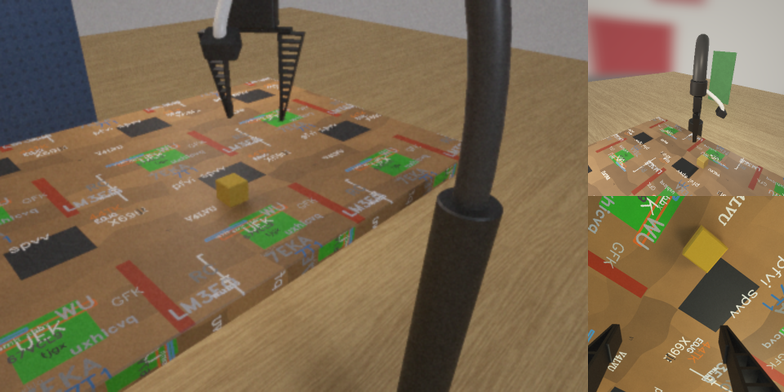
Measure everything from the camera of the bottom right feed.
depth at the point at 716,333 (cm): 27.0
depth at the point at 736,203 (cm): 19.7
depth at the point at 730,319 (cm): 25.9
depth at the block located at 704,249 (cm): 18.6
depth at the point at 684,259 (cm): 22.5
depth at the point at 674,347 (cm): 28.3
